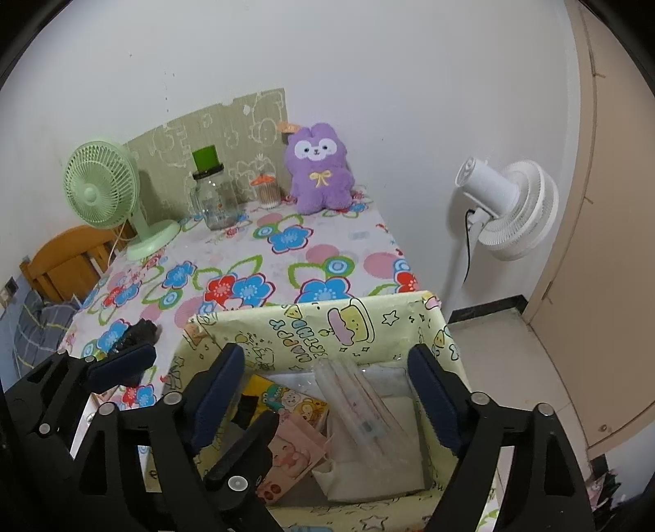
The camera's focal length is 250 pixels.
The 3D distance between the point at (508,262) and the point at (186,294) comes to 113.7 cm.
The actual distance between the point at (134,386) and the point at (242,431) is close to 18.4 cm.
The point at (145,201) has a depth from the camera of 58.8 cm.
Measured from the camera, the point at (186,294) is 37.1 cm away.
